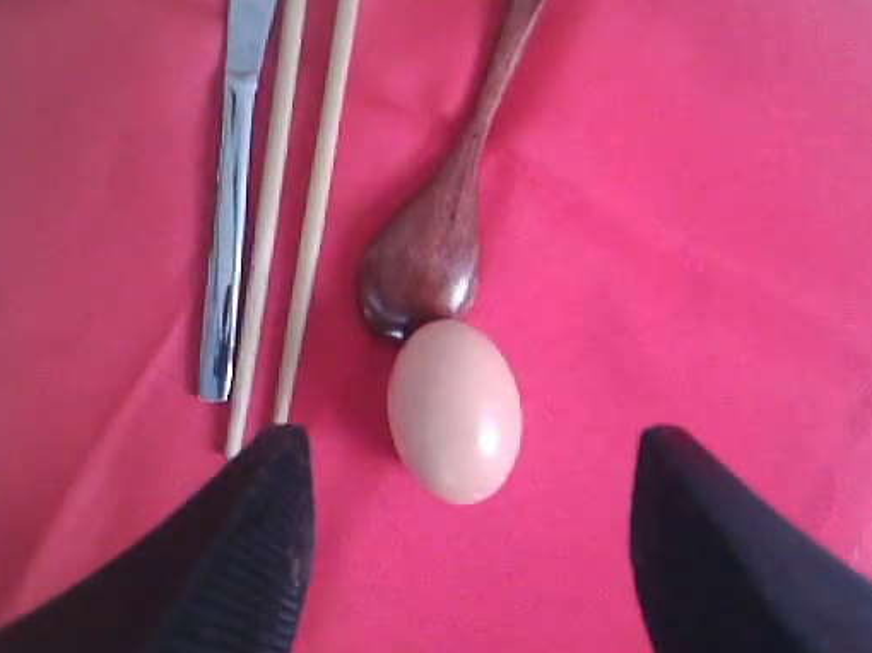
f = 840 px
Q1. Estimate the distance between the fingertips and the egg. Answer in a sentence.
A1. Right now, the egg is 133 mm from the gripper tips.

Q2. sideways offset the spoon vs gripper
Answer in a sentence.
A2. Centering the tool tip on the spoon calls for a sideways translation of 17 mm to the left.

Q3. how far forward along the gripper's pointing direction is the spoon relative to the finger tips
Answer in a sentence.
A3. The approach-axis offset between the TCP and the spoon is 157 mm.

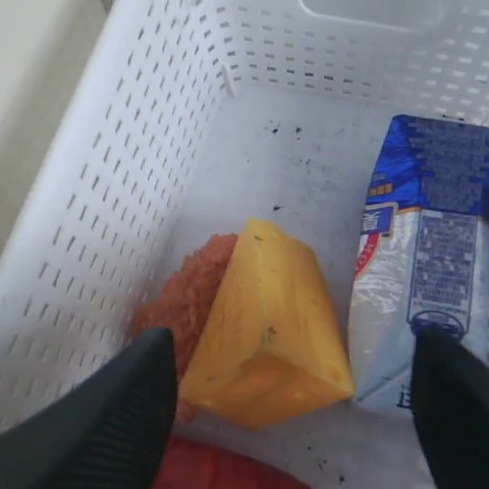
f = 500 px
Q4. Estimate the distance between the fingertips and the white lattice basket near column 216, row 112. Answer in a sentence.
A4. Right now, the white lattice basket is 149 mm from the gripper tips.

Q5. sideways offset the yellow cheese-like block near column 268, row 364 vs gripper
Answer in a sentence.
A5. Centering the tool tip on the yellow cheese-like block calls for a sideways translation of 8 mm to the left.

Q6. how far forward along the gripper's pointing direction is the yellow cheese-like block relative to the finger tips
Answer in a sentence.
A6. The approach-axis offset between the TCP and the yellow cheese-like block is 20 mm.

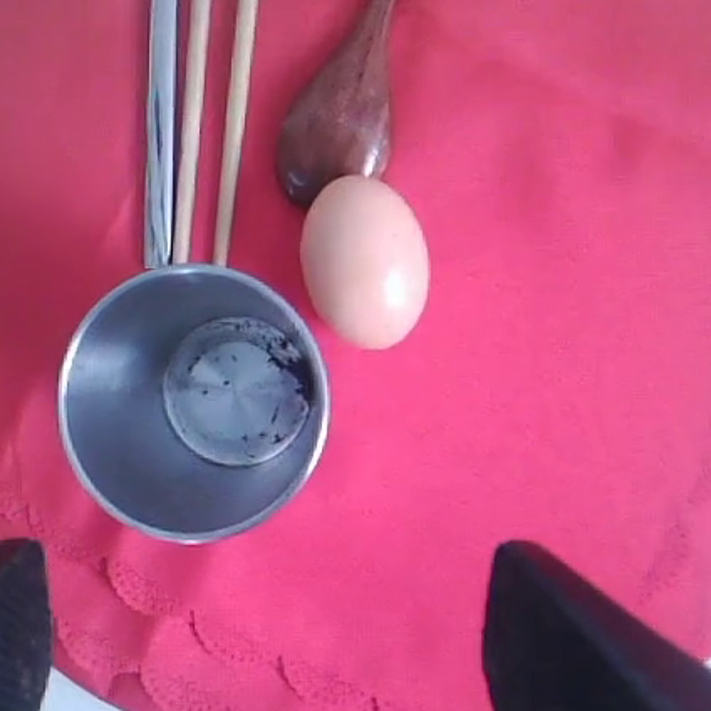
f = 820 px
Q7. Estimate the distance between the fingertips and the egg. Answer in a sentence.
A7. Right now, the egg is 166 mm from the gripper tips.

Q8. sideways offset the spoon near column 337, row 124 vs gripper
Answer in a sentence.
A8. Centering the tool tip on the spoon near column 337, row 124 calls for a sideways translation of 26 mm to the right.

Q9. how far forward along the gripper's pointing direction is the spoon near column 337, row 124 relative to the finger tips
Answer in a sentence.
A9. The approach-axis offset between the TCP and the spoon near column 337, row 124 is 200 mm.

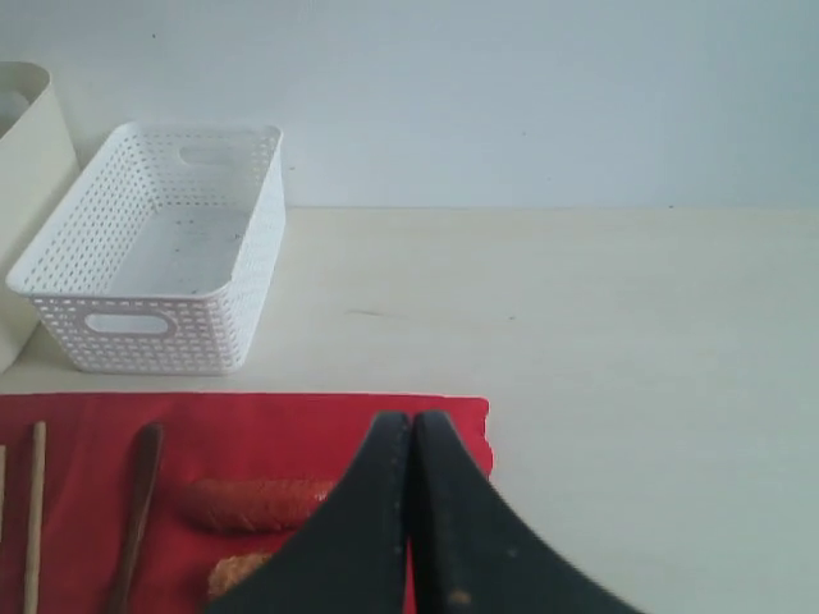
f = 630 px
Q10. Estimate the distance between the fingertips and the red cloth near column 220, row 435. Answer in a sentence.
A10. Right now, the red cloth is 327 mm from the gripper tips.

